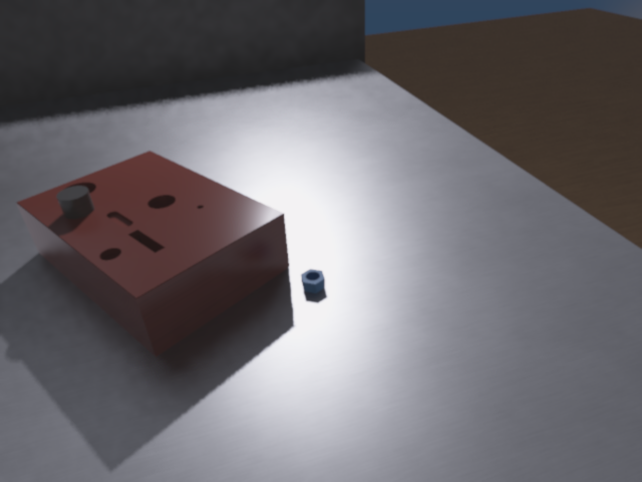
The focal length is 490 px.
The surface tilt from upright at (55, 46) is 0°.
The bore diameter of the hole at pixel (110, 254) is 13 mm.
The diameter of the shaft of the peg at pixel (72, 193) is 21 mm.
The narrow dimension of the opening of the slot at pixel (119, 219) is 8 mm.
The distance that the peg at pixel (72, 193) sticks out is 15 mm.
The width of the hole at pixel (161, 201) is 20 mm.
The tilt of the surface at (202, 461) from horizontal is 0°.
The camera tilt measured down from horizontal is 35°.
